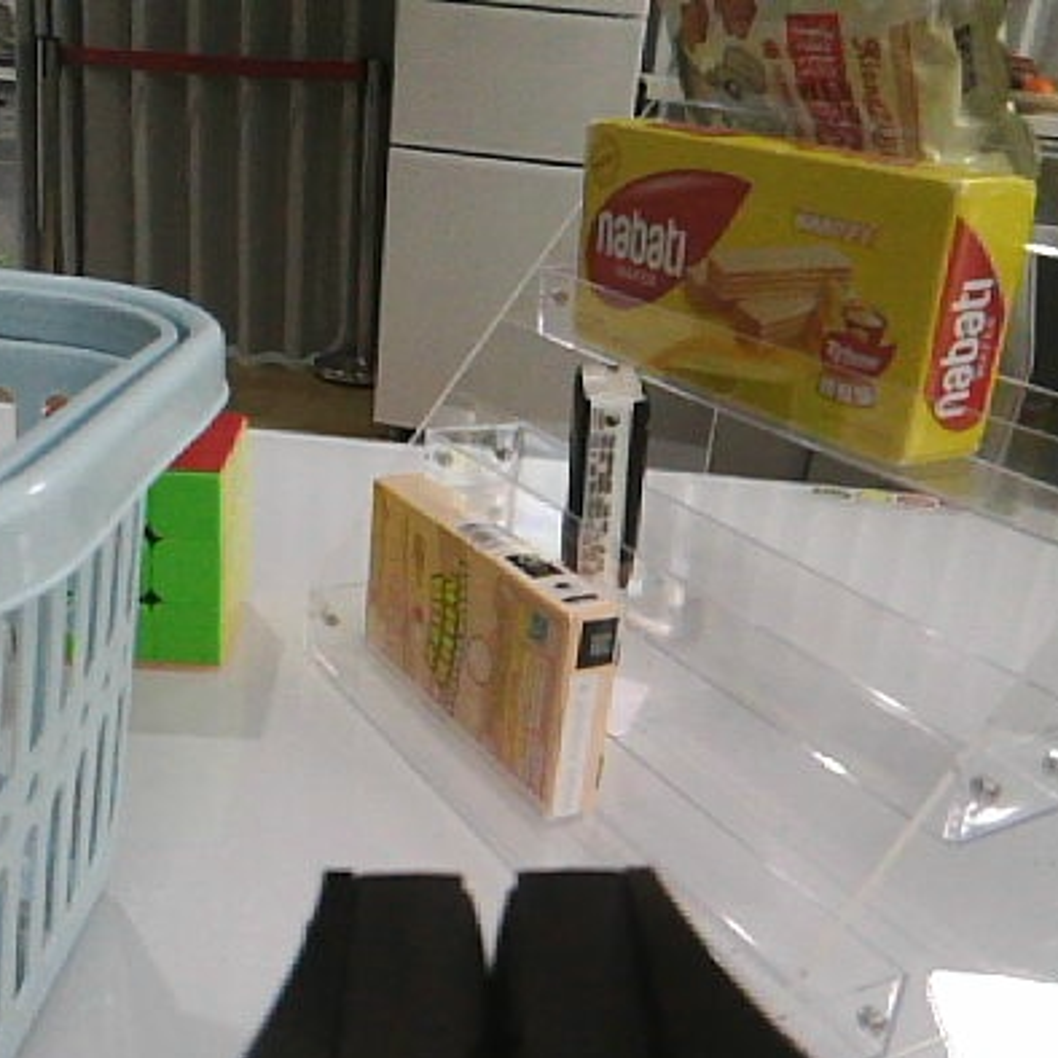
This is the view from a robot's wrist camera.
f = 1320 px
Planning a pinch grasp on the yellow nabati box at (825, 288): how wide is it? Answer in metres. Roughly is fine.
0.09 metres
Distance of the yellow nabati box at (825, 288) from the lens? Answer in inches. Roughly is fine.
18 inches
